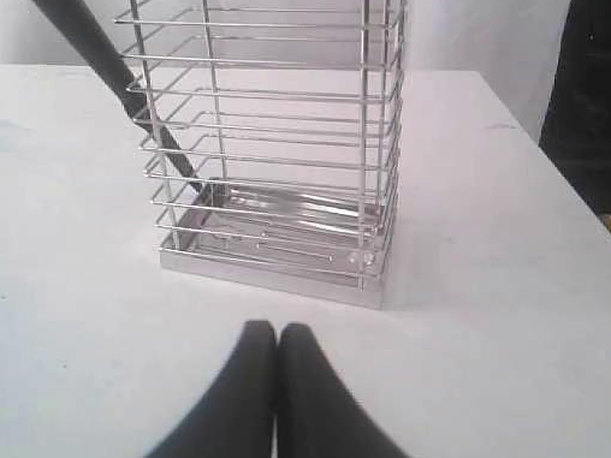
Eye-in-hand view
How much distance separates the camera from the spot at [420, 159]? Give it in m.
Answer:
The depth is 0.546 m.
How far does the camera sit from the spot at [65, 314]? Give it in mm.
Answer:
374 mm, roughly.
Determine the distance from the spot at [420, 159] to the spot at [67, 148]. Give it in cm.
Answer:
Around 33.8 cm.
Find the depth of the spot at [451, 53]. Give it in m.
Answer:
It's roughly 0.816 m from the lens.
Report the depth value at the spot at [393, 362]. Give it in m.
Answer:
0.339 m from the camera.
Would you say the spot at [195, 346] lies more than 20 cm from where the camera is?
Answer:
Yep.
